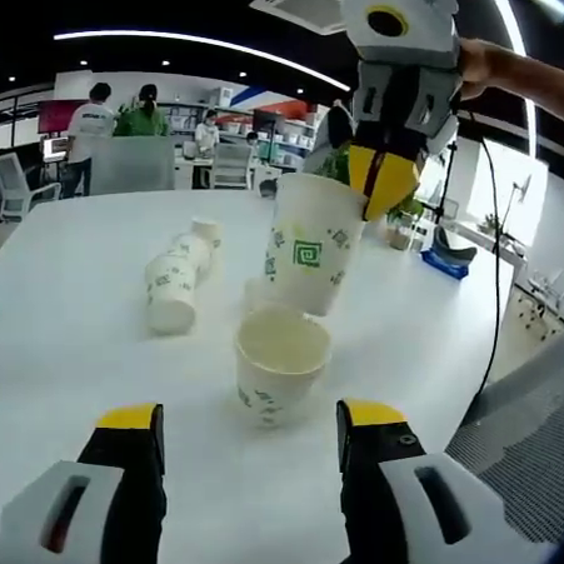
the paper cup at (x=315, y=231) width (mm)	56
